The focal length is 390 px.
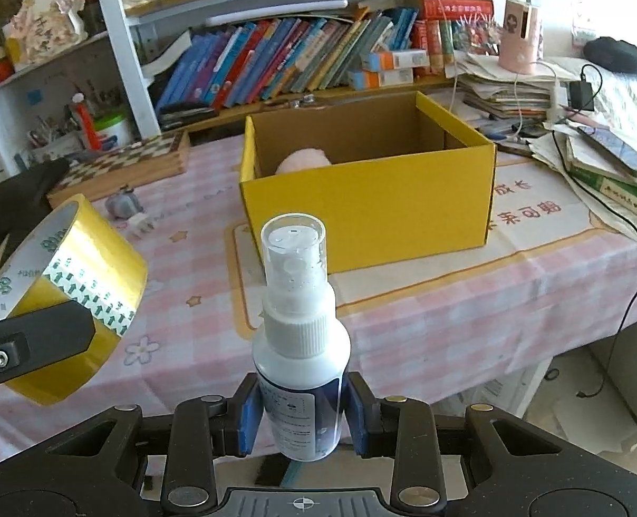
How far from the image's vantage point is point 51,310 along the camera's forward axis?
0.11 meters

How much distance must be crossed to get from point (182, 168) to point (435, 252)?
1.592ft

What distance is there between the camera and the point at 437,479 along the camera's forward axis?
5.8cm

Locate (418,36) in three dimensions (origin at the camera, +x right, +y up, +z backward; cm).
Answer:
(24.4, 54.4, -82.9)

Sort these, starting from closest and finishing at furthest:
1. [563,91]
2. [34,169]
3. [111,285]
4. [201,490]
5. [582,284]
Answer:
[201,490], [111,285], [582,284], [563,91], [34,169]

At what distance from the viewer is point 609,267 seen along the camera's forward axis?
0.38m

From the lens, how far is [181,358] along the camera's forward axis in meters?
0.34

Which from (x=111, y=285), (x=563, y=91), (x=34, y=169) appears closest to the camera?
(x=111, y=285)

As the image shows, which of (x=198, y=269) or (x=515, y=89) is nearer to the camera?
(x=198, y=269)

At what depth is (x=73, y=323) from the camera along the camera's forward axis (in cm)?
11.4

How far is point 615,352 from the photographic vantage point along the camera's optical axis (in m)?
0.94

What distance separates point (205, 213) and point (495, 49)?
80.9 centimetres

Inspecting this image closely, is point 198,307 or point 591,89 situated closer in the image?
point 198,307

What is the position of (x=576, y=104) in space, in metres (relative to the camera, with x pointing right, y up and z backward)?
(0.535, 0.330, -0.647)

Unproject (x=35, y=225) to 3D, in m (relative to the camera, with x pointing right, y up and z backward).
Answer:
(-0.524, 0.072, -0.596)

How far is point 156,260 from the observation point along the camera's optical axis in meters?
0.47

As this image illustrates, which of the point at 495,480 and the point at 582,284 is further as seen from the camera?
the point at 582,284

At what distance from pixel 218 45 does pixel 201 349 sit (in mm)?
705

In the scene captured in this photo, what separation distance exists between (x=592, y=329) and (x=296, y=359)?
51.5cm

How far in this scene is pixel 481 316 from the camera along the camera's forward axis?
0.37 meters

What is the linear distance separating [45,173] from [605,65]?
170.1cm

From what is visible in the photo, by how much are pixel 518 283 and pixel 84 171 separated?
0.78 m

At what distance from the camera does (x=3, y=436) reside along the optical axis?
13.56 inches
